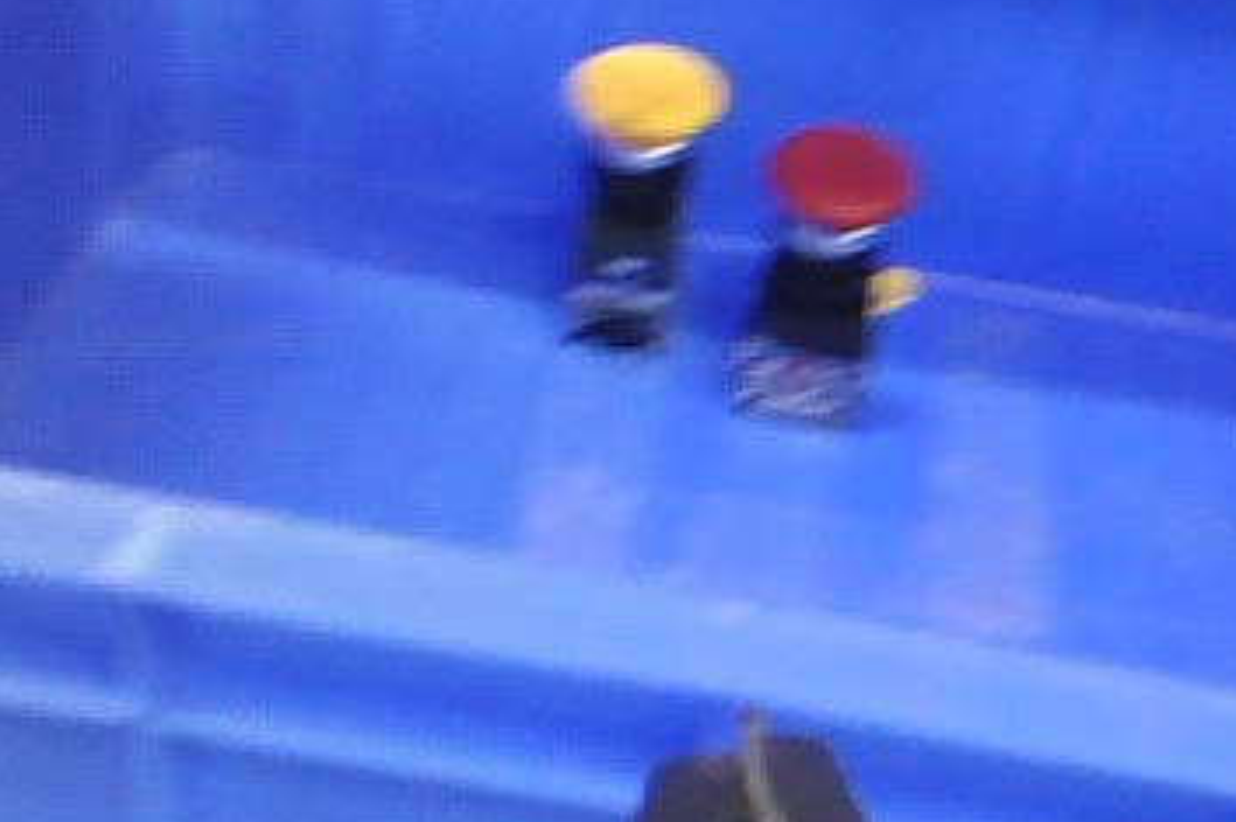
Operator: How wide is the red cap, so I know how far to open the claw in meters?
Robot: 0.036 m
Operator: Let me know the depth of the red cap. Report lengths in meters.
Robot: 0.430 m
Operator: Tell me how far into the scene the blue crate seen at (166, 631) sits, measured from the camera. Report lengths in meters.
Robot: 0.201 m
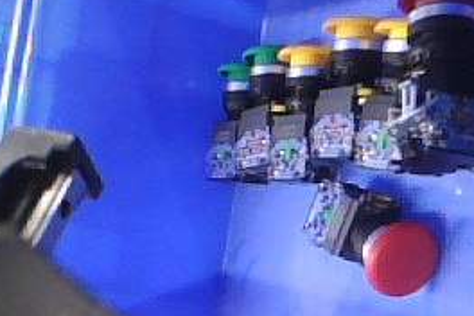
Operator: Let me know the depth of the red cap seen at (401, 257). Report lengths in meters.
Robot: 0.417 m
